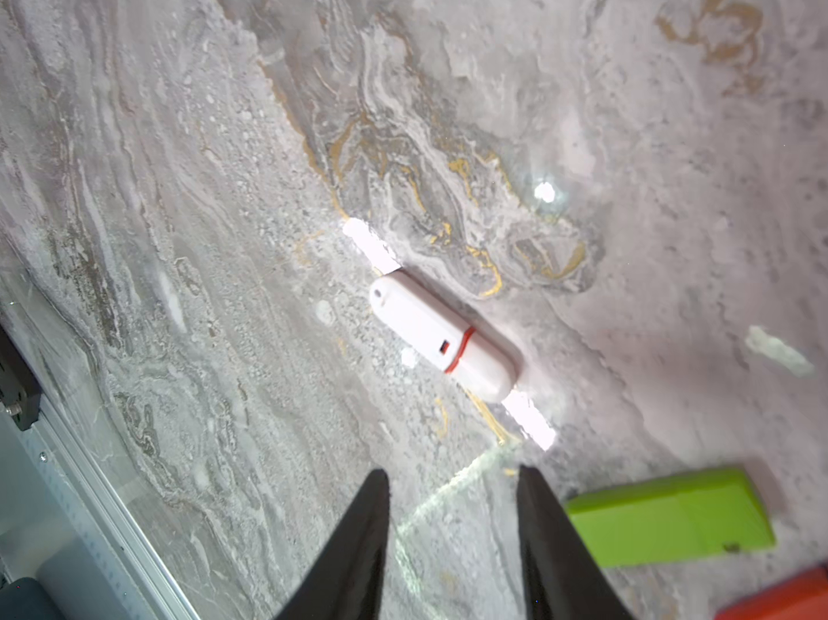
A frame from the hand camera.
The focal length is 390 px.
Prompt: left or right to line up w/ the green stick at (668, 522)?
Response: Right for the green stick at (668, 522).

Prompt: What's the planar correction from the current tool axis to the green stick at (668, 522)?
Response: Go 0.062 m to the right and 0.021 m down.

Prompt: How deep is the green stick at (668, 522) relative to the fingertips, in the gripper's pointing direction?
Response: Looks like 0.007 m.

